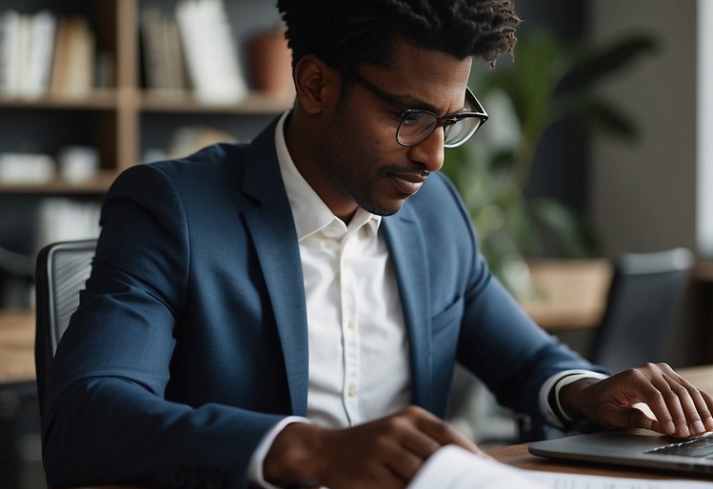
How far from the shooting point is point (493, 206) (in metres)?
5.23

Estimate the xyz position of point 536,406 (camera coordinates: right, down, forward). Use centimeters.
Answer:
(24, 21, 152)

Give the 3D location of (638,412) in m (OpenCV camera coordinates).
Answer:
(0.31, 0.18, 1.27)

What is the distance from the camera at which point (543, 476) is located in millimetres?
1028

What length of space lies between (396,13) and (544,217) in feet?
13.5

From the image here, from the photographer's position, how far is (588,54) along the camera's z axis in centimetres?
536

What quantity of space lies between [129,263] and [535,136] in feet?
14.7

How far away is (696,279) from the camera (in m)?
4.74

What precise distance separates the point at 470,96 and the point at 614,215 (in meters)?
4.65

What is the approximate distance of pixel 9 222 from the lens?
15.8ft

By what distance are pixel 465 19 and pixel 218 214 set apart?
14.6 inches

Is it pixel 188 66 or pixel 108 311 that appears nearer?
pixel 108 311

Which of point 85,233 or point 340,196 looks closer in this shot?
point 340,196

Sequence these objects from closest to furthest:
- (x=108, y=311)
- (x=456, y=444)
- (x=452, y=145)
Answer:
(x=456, y=444) → (x=108, y=311) → (x=452, y=145)

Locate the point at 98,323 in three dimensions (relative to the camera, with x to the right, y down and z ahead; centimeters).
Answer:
(-27, 8, 122)

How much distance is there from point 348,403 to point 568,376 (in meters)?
0.28

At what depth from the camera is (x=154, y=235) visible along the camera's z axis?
1.34 meters

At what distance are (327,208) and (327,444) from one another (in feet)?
1.93

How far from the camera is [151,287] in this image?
1306 mm

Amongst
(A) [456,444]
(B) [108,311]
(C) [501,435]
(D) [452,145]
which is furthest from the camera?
(C) [501,435]

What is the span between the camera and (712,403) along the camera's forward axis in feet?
4.25

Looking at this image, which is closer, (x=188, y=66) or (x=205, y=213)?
(x=205, y=213)

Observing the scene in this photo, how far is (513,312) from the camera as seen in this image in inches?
65.0
